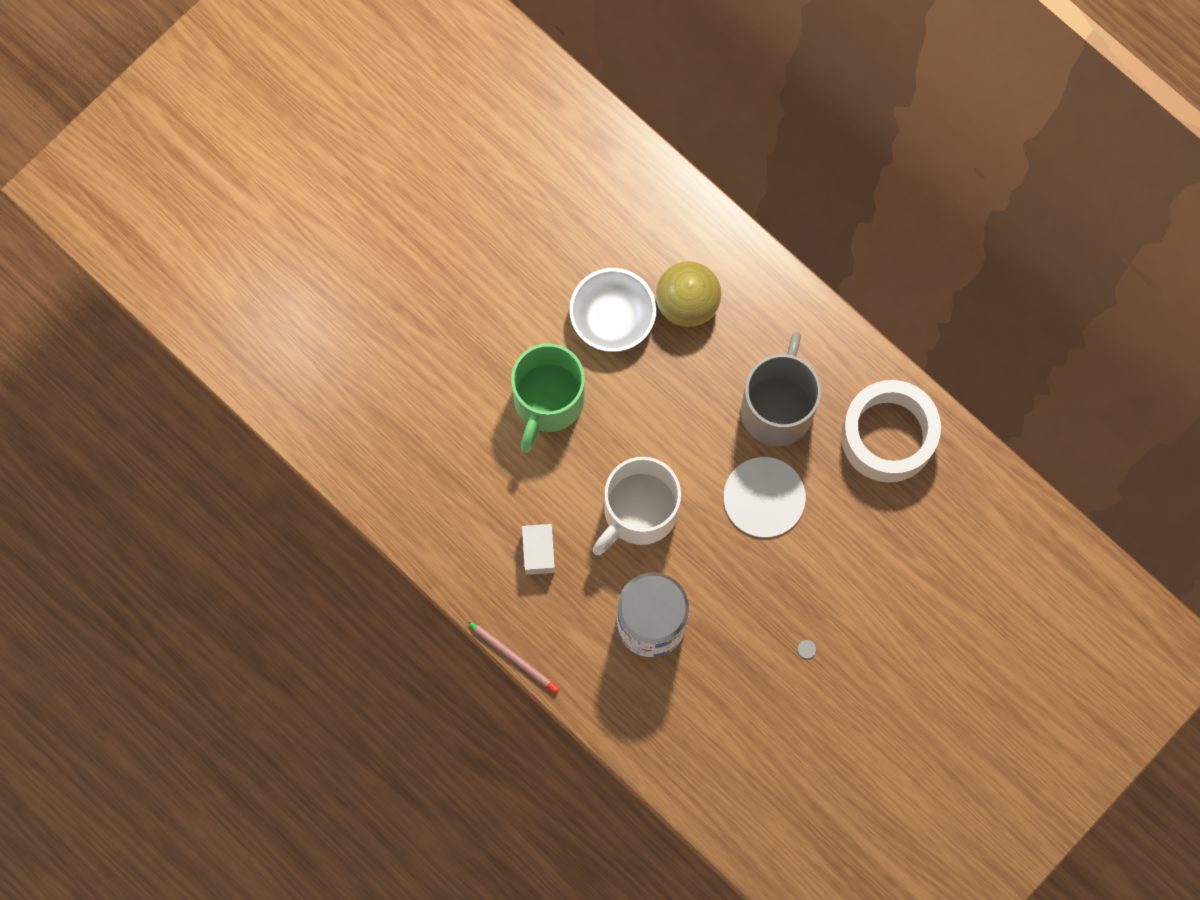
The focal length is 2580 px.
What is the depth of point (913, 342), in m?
3.576
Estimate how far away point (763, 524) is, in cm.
279.8
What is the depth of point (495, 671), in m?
3.682
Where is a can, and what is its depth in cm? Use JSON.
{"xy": [652, 614], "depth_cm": 266.9}
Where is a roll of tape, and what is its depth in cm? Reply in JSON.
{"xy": [902, 398], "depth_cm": 280.4}
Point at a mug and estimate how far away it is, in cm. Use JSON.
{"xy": [547, 390], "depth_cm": 283.0}
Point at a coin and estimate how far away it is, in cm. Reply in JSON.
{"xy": [806, 649], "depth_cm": 277.0}
